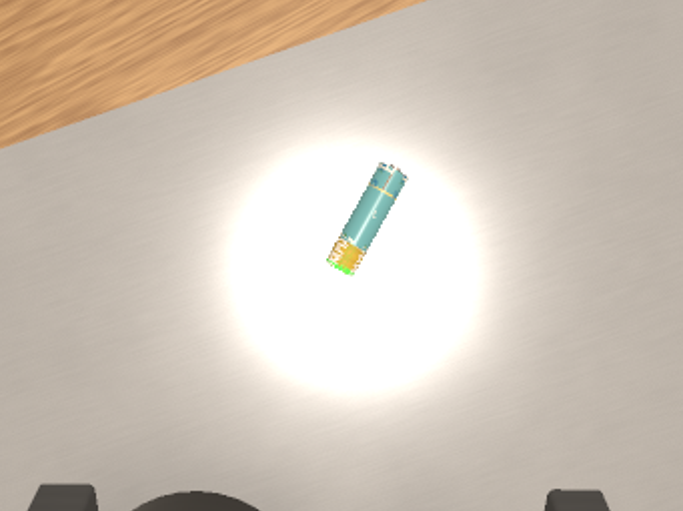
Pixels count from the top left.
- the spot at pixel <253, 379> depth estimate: 33.0 centimeters.
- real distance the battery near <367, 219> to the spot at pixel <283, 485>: 12.9 centimeters.
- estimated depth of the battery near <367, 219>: 31.2 centimeters.
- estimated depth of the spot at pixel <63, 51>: 32.0 centimeters.
